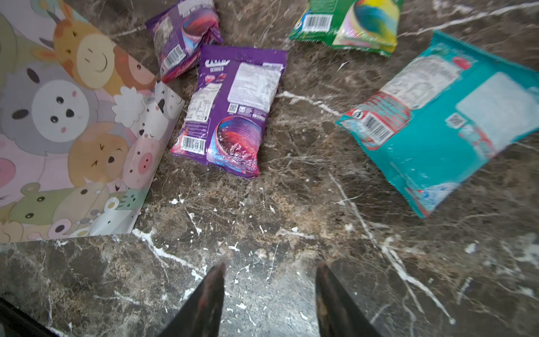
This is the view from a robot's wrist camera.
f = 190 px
required lateral move for the purple plastic packet at column 221, row 134:
left
end effector tip to the green packet at column 345, row 24 distance:
27 centimetres
TCP approach offset of the glossy teal packet at column 457, row 107:
13 centimetres
the purple plastic packet at column 221, row 134 distance along gripper axis:
17 centimetres
the glossy teal packet at column 457, row 107 L/R of the jaws:
right
TCP vertical move in camera frame for the glossy teal packet at column 457, row 107:
up
